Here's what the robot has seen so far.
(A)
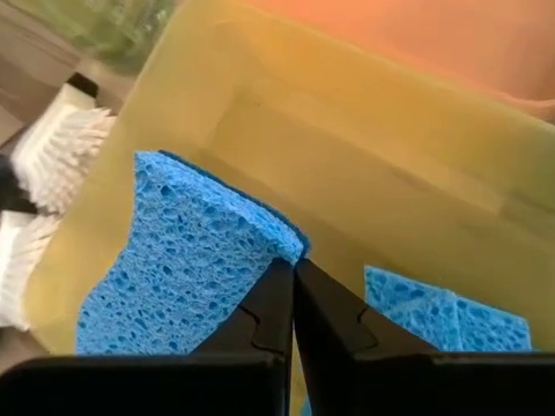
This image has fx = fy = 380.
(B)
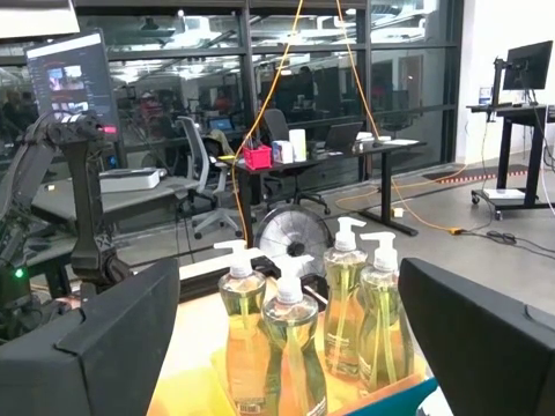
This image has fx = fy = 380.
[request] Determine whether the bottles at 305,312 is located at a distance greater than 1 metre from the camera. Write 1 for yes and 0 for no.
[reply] 0
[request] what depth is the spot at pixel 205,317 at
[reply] 0.767 metres
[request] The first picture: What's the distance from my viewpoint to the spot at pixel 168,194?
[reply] 0.122 metres
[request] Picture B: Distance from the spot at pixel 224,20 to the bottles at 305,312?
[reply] 3.999 metres
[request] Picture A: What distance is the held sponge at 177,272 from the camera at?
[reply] 0.124 metres
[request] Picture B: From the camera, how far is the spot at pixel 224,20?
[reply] 3.800 metres
